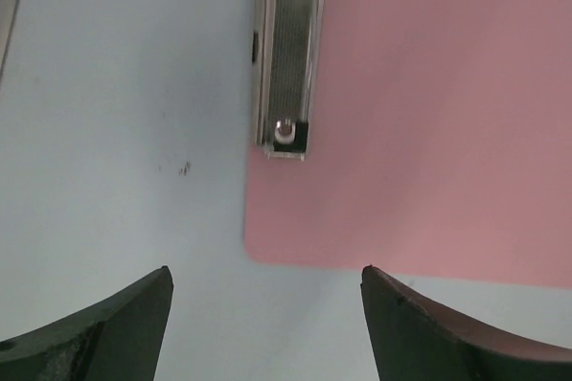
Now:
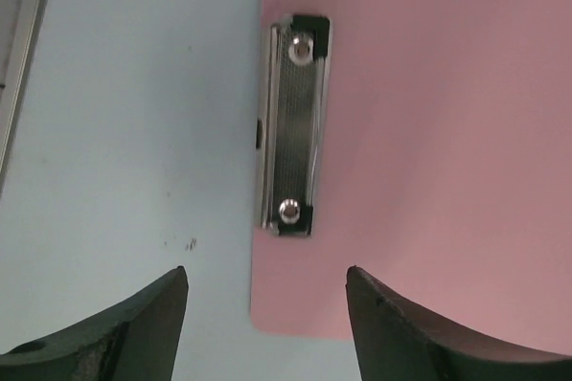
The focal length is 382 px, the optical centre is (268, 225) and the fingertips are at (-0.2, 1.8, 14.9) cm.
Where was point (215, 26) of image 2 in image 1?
out of view
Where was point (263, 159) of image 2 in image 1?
[259, 71]
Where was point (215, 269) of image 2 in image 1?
[209, 195]
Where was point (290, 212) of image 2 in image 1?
[285, 132]
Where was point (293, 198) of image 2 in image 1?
[288, 116]
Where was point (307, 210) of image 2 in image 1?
[302, 127]
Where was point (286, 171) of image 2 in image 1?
[282, 88]
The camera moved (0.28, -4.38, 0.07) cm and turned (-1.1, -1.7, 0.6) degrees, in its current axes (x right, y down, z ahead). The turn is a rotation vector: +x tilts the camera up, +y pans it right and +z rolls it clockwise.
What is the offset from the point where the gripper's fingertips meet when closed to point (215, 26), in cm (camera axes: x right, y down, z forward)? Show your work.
Match in image 1: out of view, so can't triangulate
Depth by eye ≈ 17.0 cm
Right of the camera = (x - centre x) · depth / focal length = (215 - 268) · 17.0 / 382 = -2.4 cm
Down from the camera = (y - centre y) · depth / focal length = (26 - 225) · 17.0 / 382 = -8.9 cm
From the fingertips = (right, down, depth) - fingertips = (-2.4, -8.9, 17.0) - (-0.2, 1.8, 14.9) = (-2.2, -10.7, 2.1) cm
Between the fingers? no
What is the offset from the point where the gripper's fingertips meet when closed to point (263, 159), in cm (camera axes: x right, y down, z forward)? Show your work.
Match in image 1: (259, 71)
Lens distortion: small
With the camera's turn undone = (259, 71) rotated by (1.1, 1.7, -0.6) degrees = (269, 63)
Parallax in y = 63 - 159 = -96 px
Pixels from centre = 63 - 225 = -162 px
Depth = (focal length · move down - pixels from centre · move ahead) / parallax = (382 · (-4.38) - (-162) · 0.07) / (-96) = (-1673.16 - (-11.34)) / (-96) = -1661.82 / (-96) = 17.3 cm
Right of the camera = (x - centre x) · depth / focal length = (263 - 268) · 17.3 / 382 = -0.2 cm
Down from the camera = (y - centre y) · depth / focal length = (159 - 225) · 17.3 / 382 = -3.0 cm
From the fingertips = (right, down, depth) - fingertips = (-0.2, -3.0, 17.3) - (-0.2, 1.8, 14.9) = (0.0, -4.8, 2.4) cm
Between the fingers? no
